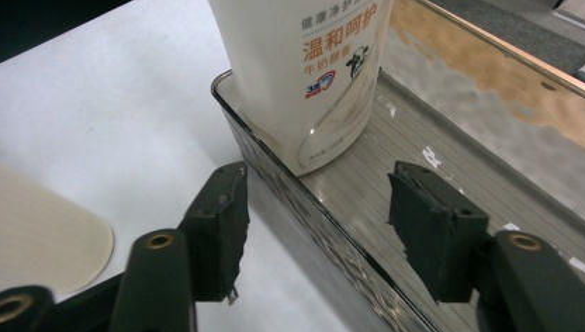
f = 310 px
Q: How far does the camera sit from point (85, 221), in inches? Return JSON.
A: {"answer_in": 7.8}
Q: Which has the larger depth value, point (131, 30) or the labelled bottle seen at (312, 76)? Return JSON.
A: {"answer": "point (131, 30)"}
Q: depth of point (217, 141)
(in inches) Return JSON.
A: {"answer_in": 10.1}
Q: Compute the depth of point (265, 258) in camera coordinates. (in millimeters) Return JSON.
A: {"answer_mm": 207}
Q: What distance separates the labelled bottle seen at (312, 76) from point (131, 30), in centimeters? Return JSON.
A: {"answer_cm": 28.7}
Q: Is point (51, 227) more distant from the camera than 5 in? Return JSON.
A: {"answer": true}
